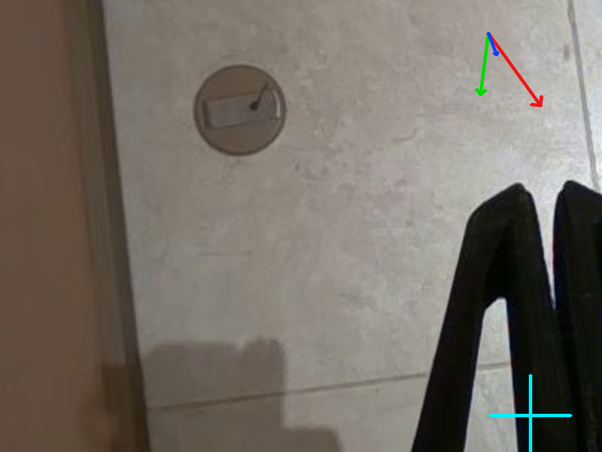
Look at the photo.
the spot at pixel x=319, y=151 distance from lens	639 mm
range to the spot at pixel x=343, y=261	629 mm
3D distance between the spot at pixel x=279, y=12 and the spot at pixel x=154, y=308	209 mm
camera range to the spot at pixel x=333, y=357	624 mm
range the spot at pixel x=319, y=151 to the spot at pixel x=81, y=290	171 mm
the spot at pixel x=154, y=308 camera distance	646 mm
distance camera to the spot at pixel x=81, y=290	582 mm
